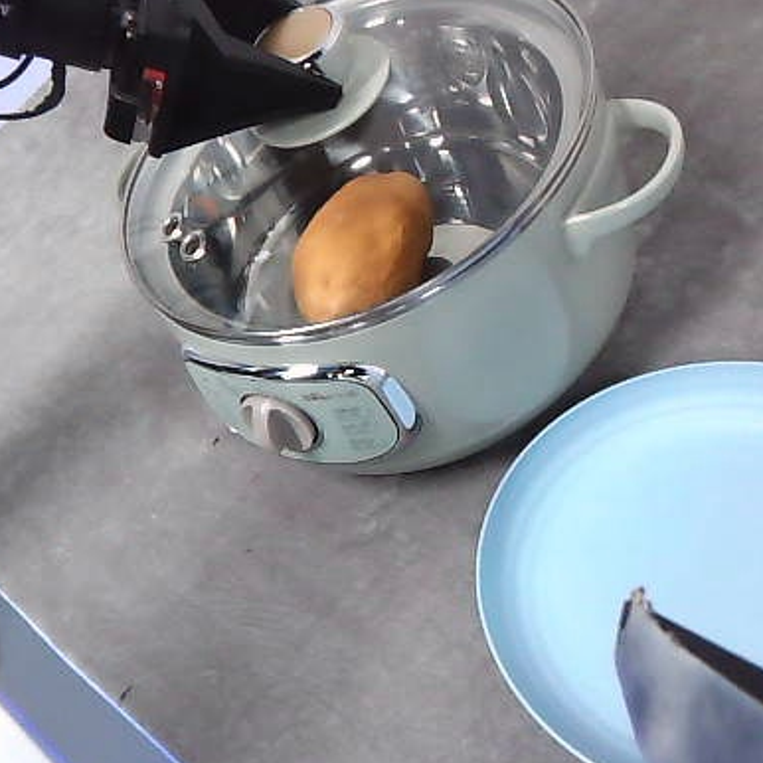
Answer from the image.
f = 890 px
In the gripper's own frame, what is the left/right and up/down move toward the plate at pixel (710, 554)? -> Right 17.7 cm; down 11.3 cm.
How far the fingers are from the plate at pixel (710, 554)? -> 31.5 cm.
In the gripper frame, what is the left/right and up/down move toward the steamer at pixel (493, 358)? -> Right 8.3 cm; down 3.3 cm.
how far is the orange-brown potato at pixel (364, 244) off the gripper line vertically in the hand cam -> Up 0.9 cm.
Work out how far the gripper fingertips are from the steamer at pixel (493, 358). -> 28.5 cm.
